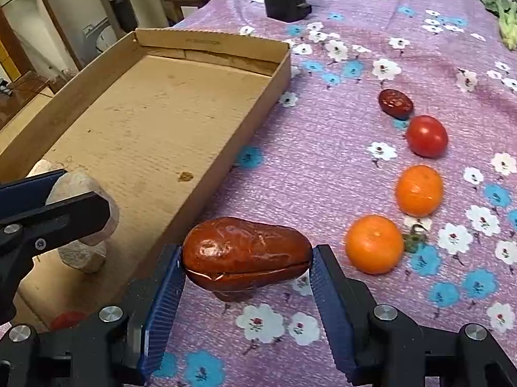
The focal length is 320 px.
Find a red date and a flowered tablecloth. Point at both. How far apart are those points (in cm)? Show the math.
Red date: pixel (246, 253), depth ≈ 10.8 cm
Flowered tablecloth: pixel (497, 102), depth ≈ 21.2 cm
Offset across the image ≈ 23.6 cm
Depth offset = 21.2 - 10.8 = 10.4 cm
Total distance = √(offset across the image² + depth offset²) = √(23.6² + 10.4²) = 25.8 cm
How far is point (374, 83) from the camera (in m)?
0.272
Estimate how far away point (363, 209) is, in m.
0.197
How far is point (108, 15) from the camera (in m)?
1.733
